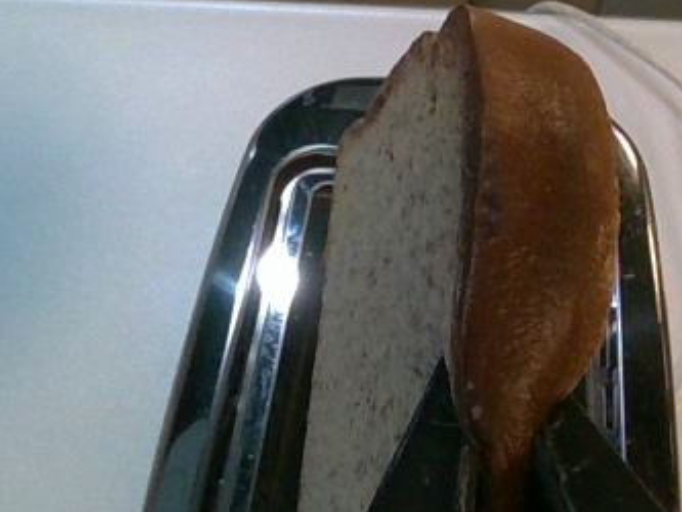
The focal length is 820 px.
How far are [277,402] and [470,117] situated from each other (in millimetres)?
170

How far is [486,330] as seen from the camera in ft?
0.272

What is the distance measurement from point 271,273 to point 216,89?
0.328 m

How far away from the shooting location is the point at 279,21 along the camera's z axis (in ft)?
1.987

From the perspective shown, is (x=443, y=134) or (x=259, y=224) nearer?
(x=443, y=134)

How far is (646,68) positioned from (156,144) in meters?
0.340

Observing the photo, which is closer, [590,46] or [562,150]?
[562,150]

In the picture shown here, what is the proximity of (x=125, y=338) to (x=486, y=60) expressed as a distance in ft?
1.337

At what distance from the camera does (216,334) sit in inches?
10.38

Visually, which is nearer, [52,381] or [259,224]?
[259,224]

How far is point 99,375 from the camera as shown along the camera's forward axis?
1.529 ft

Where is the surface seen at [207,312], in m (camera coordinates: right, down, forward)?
(-0.042, 0.018, 0.269)

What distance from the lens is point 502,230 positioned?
0.284 ft

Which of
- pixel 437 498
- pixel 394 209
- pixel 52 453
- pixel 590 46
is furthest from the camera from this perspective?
pixel 590 46

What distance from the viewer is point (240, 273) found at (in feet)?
0.897

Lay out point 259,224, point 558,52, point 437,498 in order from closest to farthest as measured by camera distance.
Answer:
1. point 437,498
2. point 558,52
3. point 259,224

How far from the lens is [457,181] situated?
97mm

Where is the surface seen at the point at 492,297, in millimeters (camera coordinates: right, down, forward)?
(16, 4, 84)

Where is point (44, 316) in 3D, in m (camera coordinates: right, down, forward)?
(-0.168, 0.034, 0.488)

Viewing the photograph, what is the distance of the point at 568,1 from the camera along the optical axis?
736 millimetres

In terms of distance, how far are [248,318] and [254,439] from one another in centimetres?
3.9

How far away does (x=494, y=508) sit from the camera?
79 mm
